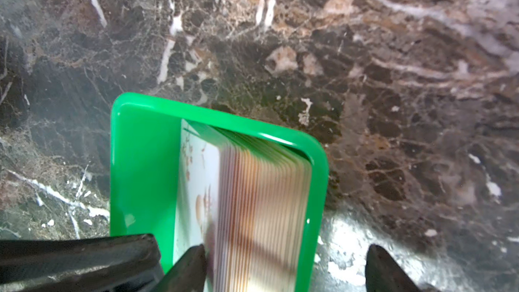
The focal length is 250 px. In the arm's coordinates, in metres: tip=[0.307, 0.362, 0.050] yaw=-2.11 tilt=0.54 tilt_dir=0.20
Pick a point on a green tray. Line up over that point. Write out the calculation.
Green tray: pixel (142, 184)
Where the gripper would land: (280, 260)
Error right in the picture: about -0.070 m
Error up in the picture: about 0.020 m
Picture right, in the arm's axes = (cos(yaw), sin(yaw)) = (cos(-2.11), sin(-2.11)) = (-0.513, -0.858)
Picture up, in the arm's axes = (-sin(yaw), cos(yaw)) = (0.858, -0.513)
Move = error right * picture right + error up * picture up = -0.070 * (-0.513, -0.858) + 0.020 * (0.858, -0.513) = (0.053, 0.050) m
New position = tip + move = (0.307, 0.362) + (0.053, 0.050) = (0.360, 0.412) m
Length of the move = sqrt(0.053^2 + 0.050^2) = 0.073 m
Already lined up (within 0.02 m)? 0.073 >= 0.02, so no
